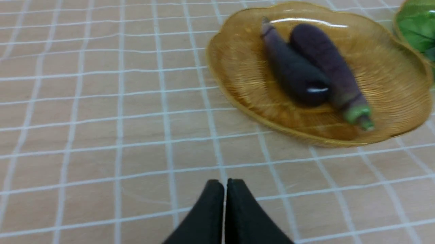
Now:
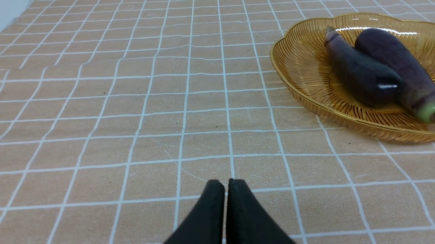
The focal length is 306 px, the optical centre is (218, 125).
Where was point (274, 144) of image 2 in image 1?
[212, 152]
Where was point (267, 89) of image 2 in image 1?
[205, 88]
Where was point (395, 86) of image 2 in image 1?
[323, 89]
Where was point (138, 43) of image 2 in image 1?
[62, 31]
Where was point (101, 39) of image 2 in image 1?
[19, 25]
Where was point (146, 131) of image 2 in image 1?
[79, 143]
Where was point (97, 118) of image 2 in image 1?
[21, 129]
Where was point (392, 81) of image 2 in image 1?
[321, 85]
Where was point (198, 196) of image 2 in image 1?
[138, 216]
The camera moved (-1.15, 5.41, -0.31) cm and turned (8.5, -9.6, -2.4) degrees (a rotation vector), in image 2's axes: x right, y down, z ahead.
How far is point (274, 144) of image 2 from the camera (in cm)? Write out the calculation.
In image 1: (212, 152)
Lens distortion: small
Without the rotation = (212, 152) rotated by (-8.5, 9.6, 2.4) degrees = (262, 200)
Parallax in y = 200 − 144 = 56 px
Pixels from centre = 200 − 125 = 75 px
Depth = (focal length × move down − pixels from centre × move ahead) ÷ parallax = (306 × 5.41 − 75 × (-0.31)) ÷ 56 = (1655.46 − (-23.25)) ÷ 56 = 1678.71 ÷ 56 = 30.0 cm
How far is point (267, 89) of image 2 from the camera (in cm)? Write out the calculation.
In image 1: (205, 88)
Lens distortion: small
Without the rotation = (205, 88) rotated by (-8.5, 9.6, 2.4) degrees = (257, 134)
Parallax in y = 134 − 89 = 45 px
Pixels from centre = 134 − 125 = 9 px
Depth = (focal length × move down − pixels from centre × move ahead) ÷ parallax = (306 × 5.41 − 9 × (-0.31)) ÷ 45 = (1655.46 − (-2.79)) ÷ 45 = 1658.25 ÷ 45 = 36.9 cm
